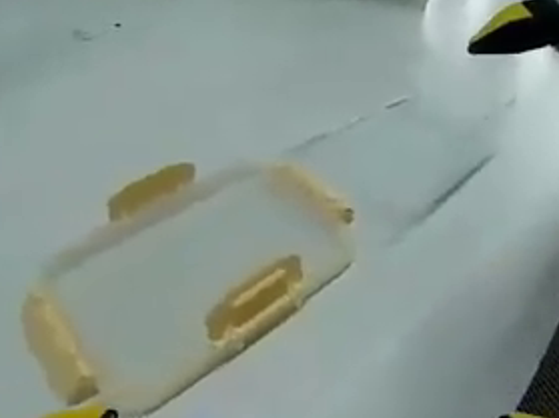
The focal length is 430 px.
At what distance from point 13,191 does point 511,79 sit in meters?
0.63

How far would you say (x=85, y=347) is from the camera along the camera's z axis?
7.63 inches

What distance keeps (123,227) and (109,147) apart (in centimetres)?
9.2

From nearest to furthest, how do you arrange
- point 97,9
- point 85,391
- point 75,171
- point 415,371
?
point 85,391 → point 415,371 → point 75,171 → point 97,9

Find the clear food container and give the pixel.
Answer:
(197,287)

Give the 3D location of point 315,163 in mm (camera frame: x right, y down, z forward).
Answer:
(27, -35, 324)

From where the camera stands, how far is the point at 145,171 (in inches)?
11.74

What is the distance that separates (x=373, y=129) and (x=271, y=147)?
0.332 feet

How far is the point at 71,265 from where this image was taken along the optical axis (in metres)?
0.23

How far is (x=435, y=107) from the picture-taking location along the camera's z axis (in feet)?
1.40

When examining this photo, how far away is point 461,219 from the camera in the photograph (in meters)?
0.30

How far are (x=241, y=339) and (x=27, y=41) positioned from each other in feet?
1.73

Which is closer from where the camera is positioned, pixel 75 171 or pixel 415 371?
pixel 415 371

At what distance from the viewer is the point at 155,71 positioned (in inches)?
16.42

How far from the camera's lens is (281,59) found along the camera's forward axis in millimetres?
468

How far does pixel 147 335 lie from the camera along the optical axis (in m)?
0.20

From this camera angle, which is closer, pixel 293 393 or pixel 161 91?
pixel 293 393

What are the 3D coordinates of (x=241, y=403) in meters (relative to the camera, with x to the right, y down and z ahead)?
(-0.019, 0.091, 0.184)
